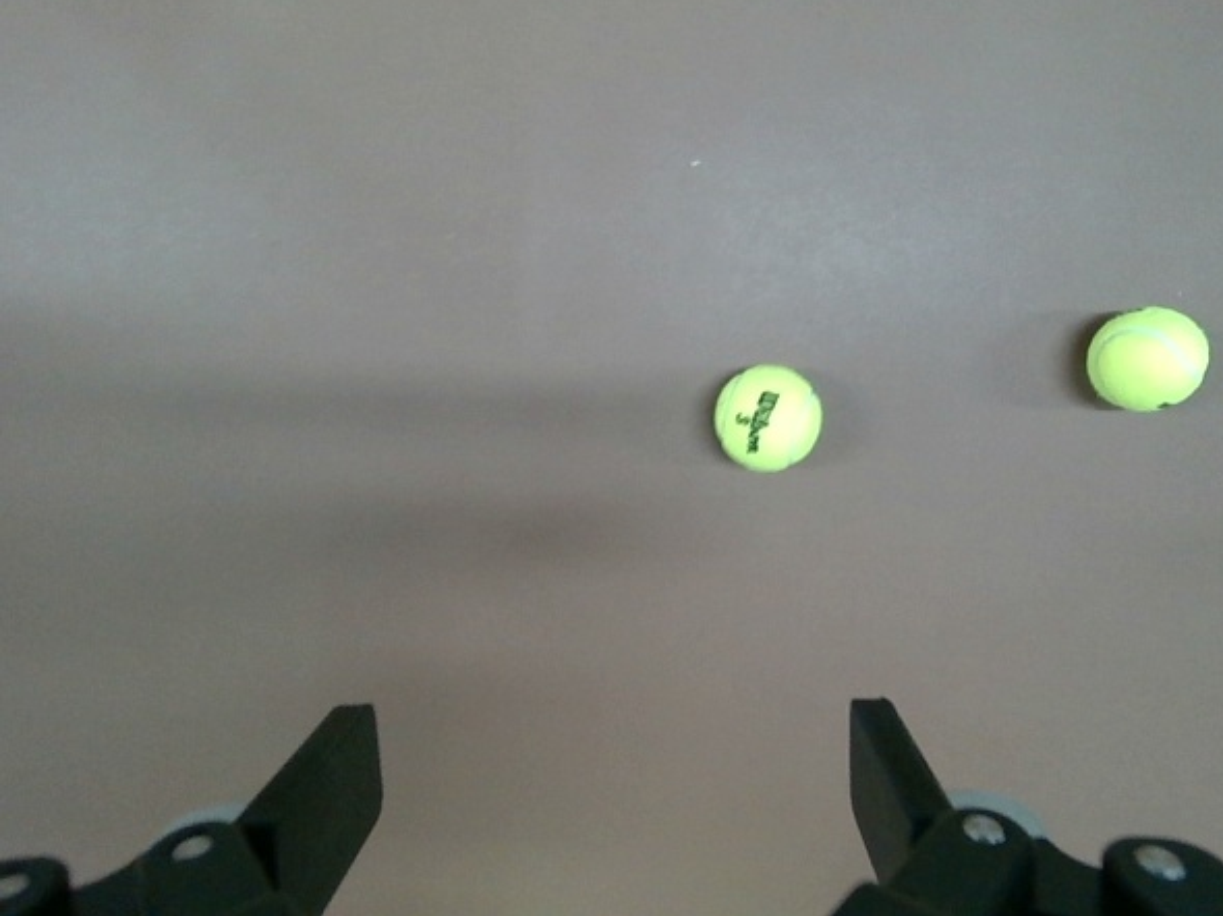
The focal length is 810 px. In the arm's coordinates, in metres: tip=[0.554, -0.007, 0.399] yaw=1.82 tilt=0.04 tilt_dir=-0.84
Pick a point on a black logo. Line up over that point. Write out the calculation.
Black logo: at (763, 415)
Going straight down, the gripper lands at: (666, 434)
Offset right in the picture ≈ 0.061 m
Offset up in the picture ≈ 0.018 m
Picture right, in the arm's axes = (cos(yaw), sin(yaw)) = (cos(1.82), sin(1.82)) = (-0.247, 0.969)
Picture up, in the arm's axes = (-sin(yaw), cos(yaw)) = (-0.969, -0.247)
Move = offset right × picture right + offset up × picture up = 0.061 × (-0.247, 0.969) + 0.018 × (-0.969, -0.247) = (-0.033, 0.055) m
Goal = tip + move = (0.554, -0.007) + (-0.033, 0.055) = (0.521, 0.048) m
Length of the move = √((-0.033)² + 0.055²) = 0.064 m
Lined up already (within 0.02 m)? 0.064 ≥ 0.02, so no
